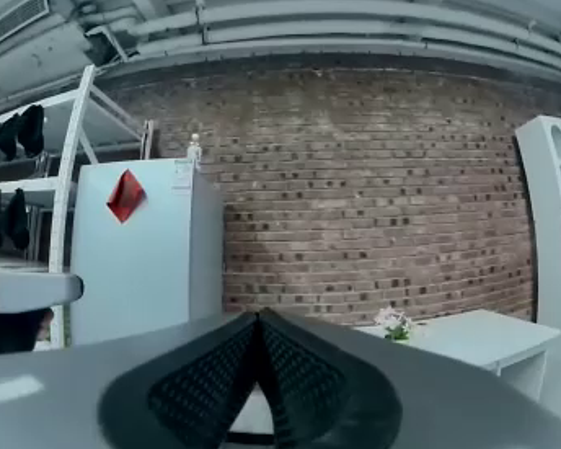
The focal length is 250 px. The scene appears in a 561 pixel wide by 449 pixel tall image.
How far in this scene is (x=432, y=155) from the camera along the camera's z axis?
55.30 inches

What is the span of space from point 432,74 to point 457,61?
32.9cm

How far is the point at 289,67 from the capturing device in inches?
58.30

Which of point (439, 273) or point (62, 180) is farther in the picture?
point (439, 273)

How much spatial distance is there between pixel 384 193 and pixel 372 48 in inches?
42.90

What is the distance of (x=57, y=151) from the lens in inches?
52.91

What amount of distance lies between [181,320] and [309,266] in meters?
0.78

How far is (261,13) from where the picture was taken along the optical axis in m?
1.09

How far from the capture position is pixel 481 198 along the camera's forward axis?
54.06 inches

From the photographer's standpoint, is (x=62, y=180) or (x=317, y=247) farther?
(x=317, y=247)

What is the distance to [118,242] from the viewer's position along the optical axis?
30.47 inches

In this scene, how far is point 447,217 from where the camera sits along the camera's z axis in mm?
1370

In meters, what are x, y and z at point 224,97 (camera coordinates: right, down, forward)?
(-0.367, -0.844, 1.470)

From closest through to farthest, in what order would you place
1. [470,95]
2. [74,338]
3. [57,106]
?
[74,338], [57,106], [470,95]

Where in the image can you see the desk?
(473, 338)

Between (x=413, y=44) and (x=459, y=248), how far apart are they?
1.35 metres

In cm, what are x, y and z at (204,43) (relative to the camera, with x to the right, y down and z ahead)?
(-47.4, -116.1, 128.0)

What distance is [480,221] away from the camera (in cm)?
136.2
